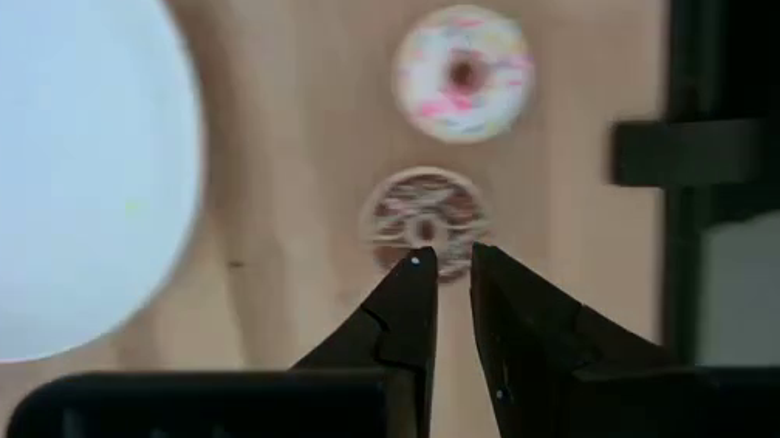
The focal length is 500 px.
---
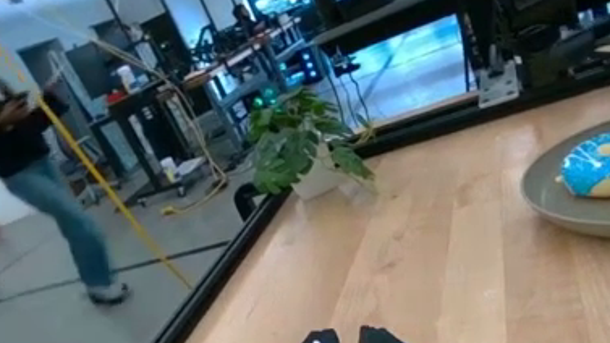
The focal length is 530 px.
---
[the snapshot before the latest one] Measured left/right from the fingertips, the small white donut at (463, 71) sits 13 millimeters to the right.
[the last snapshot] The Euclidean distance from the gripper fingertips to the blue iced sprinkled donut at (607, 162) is 384 millimeters.
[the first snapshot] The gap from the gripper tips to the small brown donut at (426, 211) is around 98 millimeters.
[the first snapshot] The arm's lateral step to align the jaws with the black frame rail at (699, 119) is 106 millimeters to the right.
